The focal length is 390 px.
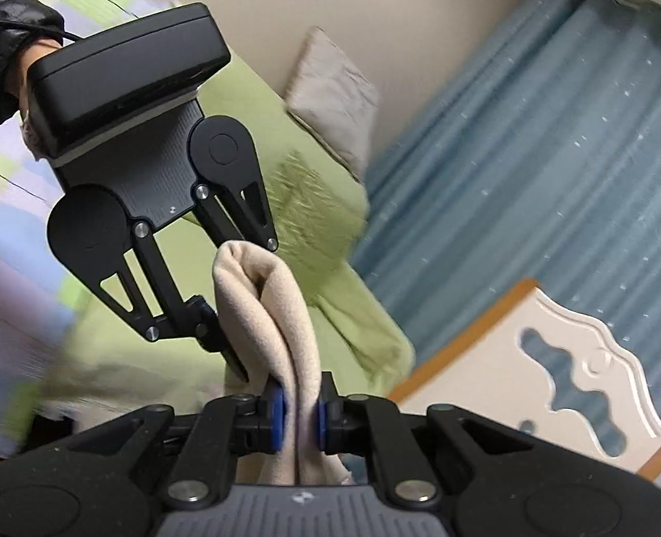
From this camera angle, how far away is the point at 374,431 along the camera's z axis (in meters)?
0.079

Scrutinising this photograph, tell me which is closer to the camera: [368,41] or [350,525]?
[350,525]

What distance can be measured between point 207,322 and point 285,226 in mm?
914

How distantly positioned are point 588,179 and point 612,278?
39.2cm

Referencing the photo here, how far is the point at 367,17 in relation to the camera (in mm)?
1338

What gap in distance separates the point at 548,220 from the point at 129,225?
142.1 cm

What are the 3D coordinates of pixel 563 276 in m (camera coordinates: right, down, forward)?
(0.814, 0.012, 1.185)

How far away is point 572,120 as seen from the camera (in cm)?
127.9

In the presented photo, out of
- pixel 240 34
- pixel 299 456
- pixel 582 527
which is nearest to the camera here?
pixel 582 527

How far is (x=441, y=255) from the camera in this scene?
148.9 centimetres

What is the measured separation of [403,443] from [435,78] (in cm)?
192.5

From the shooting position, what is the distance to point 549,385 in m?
0.476

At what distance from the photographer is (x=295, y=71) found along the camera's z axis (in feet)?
4.258

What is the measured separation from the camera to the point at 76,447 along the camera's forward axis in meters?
0.062

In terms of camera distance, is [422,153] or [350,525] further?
[422,153]

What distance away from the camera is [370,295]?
1442 millimetres

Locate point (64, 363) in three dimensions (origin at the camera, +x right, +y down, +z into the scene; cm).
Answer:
(-39.5, 13.5, 46.8)

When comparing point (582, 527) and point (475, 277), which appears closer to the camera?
point (582, 527)

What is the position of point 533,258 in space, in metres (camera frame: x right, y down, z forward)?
(0.731, -0.047, 1.264)

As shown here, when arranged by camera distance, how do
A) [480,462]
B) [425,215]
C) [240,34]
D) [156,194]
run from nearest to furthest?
[480,462], [156,194], [240,34], [425,215]

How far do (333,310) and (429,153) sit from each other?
0.782m

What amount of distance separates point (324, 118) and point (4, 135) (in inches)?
40.04

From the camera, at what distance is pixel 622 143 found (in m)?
1.145
